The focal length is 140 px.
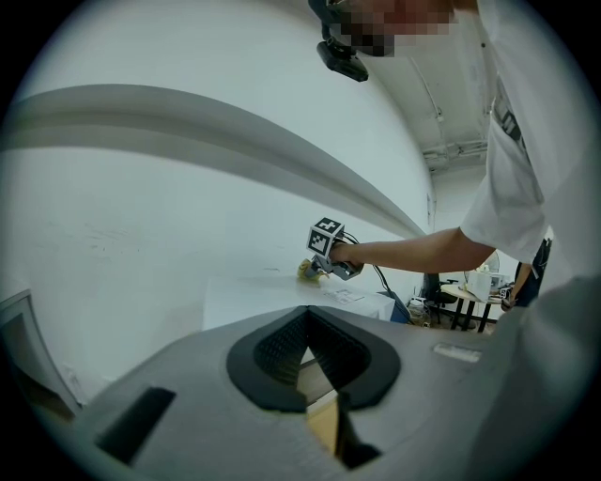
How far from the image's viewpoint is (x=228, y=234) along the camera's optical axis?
48.8 centimetres

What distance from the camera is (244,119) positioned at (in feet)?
1.254

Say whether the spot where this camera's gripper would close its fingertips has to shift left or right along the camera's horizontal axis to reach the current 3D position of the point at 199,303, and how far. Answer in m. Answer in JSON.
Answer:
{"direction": "left", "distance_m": 0.374}

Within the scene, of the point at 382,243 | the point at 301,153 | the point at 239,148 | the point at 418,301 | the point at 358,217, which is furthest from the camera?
the point at 418,301

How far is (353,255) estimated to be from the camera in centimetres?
32.3

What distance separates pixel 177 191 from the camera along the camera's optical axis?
14.58 inches

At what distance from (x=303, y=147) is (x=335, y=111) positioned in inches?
14.14

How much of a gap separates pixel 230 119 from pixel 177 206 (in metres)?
0.349

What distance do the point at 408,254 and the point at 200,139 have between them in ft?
2.417

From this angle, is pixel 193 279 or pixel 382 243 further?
pixel 193 279

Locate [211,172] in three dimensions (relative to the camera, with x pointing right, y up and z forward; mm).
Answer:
(-327, 248, 434)

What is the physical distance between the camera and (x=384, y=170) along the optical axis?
3.035ft

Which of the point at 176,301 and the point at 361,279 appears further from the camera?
the point at 361,279

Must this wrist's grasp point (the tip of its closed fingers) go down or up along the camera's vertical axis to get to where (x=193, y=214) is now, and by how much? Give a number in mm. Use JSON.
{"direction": "up", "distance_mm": 141}

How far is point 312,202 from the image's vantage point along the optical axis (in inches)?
28.53

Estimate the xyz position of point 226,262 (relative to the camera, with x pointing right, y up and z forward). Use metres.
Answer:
(-0.278, -0.082, 0.485)

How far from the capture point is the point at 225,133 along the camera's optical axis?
438mm

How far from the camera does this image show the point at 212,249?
454 millimetres

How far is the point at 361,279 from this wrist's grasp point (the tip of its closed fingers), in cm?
101.6

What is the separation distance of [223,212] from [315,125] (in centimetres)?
54.2

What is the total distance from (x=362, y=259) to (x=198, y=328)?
0.602 metres

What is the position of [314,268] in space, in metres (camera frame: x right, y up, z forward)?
(0.035, -0.080, 0.401)

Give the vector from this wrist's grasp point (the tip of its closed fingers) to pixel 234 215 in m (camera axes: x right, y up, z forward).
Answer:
(-0.261, 0.147, 0.388)

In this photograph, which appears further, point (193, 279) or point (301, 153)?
point (301, 153)

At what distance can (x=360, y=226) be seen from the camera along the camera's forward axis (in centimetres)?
101.3

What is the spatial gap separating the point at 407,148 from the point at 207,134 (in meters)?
2.068

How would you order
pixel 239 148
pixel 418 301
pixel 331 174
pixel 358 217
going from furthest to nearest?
pixel 418 301 > pixel 358 217 > pixel 331 174 > pixel 239 148
